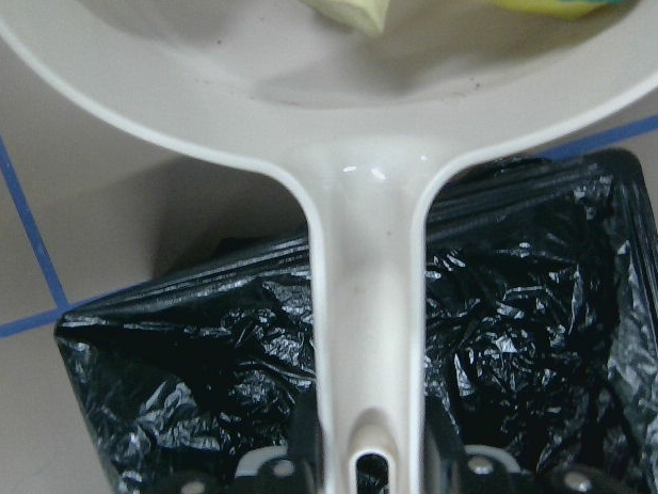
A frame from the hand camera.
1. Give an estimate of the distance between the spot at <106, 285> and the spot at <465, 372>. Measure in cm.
26.5 centimetres
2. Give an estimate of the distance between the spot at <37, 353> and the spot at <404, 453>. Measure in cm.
35.2 centimetres
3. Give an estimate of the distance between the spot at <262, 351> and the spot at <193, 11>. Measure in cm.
19.0 centimetres
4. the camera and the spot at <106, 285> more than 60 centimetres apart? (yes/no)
No
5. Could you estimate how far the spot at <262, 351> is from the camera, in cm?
It's 29.2 centimetres away.
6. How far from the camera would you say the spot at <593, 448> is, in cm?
It's about 29.2 centimetres away.
